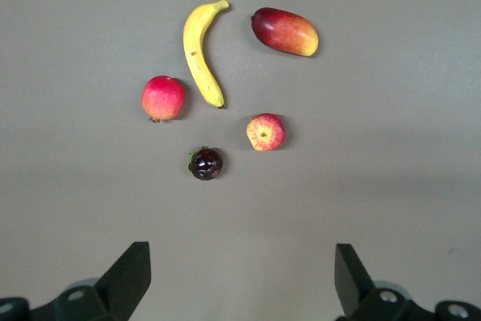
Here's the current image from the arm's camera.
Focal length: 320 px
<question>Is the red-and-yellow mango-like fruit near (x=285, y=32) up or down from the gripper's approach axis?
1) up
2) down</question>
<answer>1) up</answer>
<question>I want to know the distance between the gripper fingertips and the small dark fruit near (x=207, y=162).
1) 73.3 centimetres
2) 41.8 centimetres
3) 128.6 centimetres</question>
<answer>2) 41.8 centimetres</answer>
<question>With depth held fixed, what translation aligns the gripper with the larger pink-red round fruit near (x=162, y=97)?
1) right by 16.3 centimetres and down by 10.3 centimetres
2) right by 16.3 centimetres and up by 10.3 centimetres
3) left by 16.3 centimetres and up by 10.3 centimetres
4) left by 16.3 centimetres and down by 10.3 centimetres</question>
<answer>3) left by 16.3 centimetres and up by 10.3 centimetres</answer>
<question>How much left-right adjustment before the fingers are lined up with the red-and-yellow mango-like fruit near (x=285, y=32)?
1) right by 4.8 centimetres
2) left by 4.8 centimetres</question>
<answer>1) right by 4.8 centimetres</answer>
